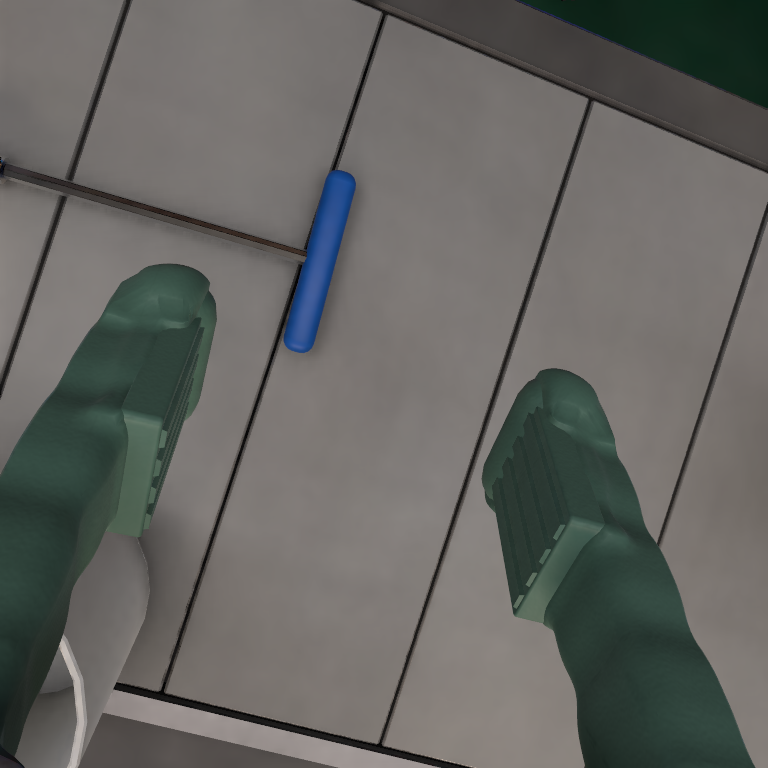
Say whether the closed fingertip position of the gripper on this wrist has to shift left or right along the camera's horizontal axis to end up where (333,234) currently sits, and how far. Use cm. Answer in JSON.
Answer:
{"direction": "left", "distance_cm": 2.7}

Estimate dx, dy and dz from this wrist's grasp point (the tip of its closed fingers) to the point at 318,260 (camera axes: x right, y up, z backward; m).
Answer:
(-0.037, 0.080, -0.327)

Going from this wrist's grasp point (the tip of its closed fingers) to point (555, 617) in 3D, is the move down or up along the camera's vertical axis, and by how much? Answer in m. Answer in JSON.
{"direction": "down", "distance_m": 0.033}

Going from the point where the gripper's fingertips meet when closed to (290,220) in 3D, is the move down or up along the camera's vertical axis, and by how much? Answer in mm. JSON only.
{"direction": "up", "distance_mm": 108}

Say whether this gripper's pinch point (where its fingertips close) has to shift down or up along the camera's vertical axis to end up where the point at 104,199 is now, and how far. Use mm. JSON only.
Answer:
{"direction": "up", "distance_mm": 114}

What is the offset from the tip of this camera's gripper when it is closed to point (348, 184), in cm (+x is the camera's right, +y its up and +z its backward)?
(-1.8, 12.8, -32.8)

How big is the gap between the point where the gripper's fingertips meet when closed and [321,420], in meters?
0.353

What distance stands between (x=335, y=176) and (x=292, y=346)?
0.363 ft

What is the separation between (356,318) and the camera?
486 mm

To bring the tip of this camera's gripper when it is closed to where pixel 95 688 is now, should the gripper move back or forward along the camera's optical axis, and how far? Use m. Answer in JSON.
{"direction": "forward", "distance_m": 0.188}

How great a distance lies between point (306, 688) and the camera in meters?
0.493

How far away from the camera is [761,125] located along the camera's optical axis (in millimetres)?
528

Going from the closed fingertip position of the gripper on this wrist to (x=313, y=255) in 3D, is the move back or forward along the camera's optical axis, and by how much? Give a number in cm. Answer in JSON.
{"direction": "forward", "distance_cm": 32.7}

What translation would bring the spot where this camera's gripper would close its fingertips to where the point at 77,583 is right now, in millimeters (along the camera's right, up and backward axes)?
(-140, -93, -211)

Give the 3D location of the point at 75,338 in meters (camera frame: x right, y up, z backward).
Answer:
(-0.193, 0.028, -0.459)

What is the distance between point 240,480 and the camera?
0.479m

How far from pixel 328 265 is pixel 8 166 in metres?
0.198

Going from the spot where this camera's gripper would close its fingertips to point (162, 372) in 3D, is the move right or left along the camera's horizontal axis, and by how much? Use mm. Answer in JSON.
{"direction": "left", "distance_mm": 27}

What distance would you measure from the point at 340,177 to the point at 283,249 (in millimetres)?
58

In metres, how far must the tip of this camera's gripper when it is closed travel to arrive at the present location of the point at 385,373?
0.356
